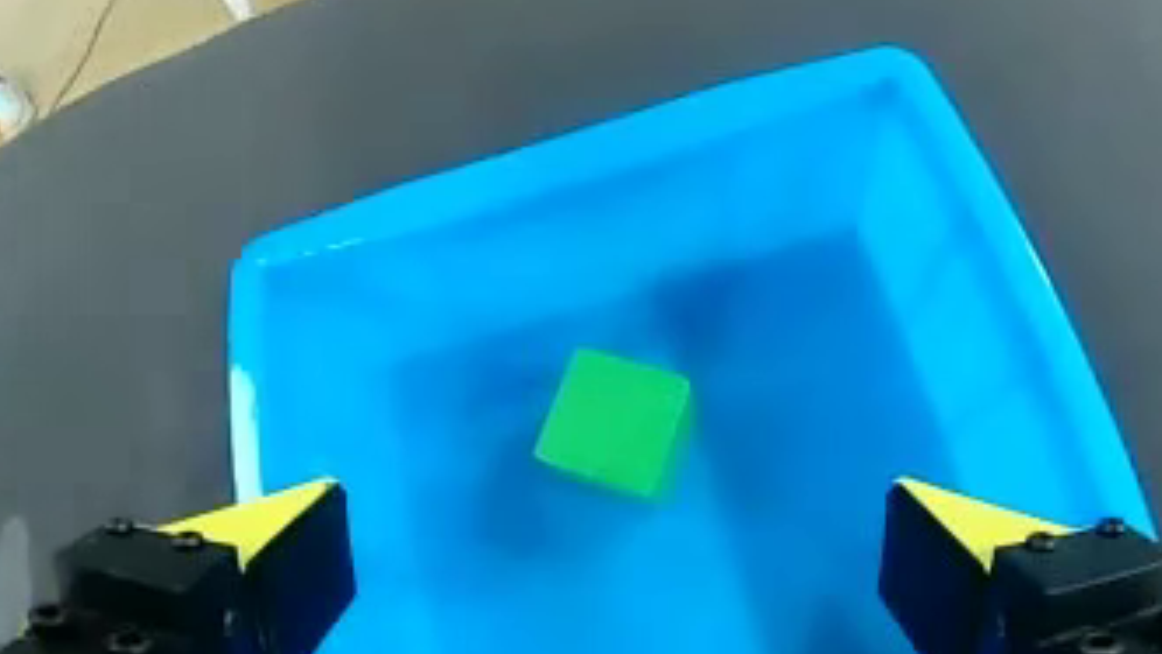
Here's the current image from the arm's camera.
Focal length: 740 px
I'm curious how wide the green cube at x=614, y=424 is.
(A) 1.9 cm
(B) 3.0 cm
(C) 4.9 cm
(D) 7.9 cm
(B) 3.0 cm
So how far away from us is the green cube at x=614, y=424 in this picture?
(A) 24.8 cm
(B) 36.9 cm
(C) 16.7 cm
(C) 16.7 cm
